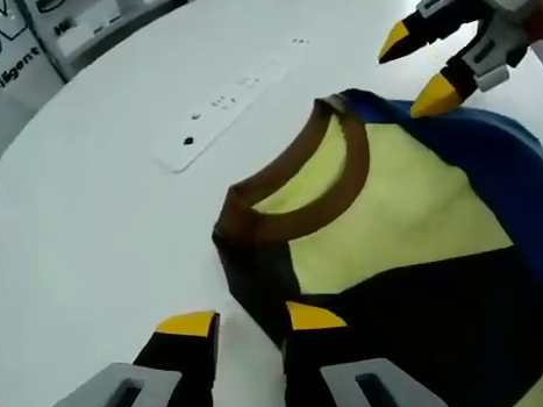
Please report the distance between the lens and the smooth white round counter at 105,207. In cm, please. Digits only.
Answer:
18.8
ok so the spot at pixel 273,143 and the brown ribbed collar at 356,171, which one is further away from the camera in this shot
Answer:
spot at pixel 273,143
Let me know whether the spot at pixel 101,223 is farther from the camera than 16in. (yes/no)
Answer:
No.
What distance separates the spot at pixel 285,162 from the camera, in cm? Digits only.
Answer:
18.2
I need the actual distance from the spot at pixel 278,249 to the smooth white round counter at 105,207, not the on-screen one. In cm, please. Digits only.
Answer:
16.2
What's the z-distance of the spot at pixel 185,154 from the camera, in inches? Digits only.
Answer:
8.1
